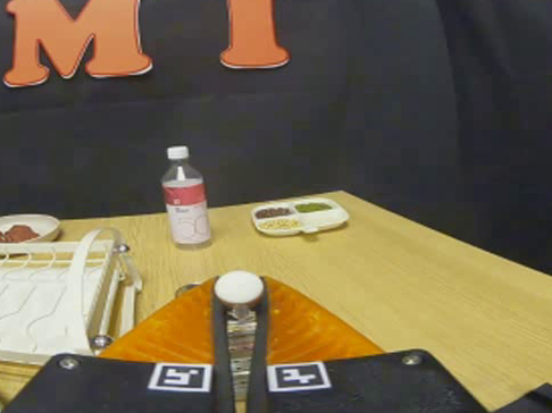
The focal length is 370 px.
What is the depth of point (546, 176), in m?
0.593
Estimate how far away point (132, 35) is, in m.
0.738
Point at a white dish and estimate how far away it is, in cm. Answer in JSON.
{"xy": [312, 221], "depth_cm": 57.2}
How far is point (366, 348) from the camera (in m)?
0.080
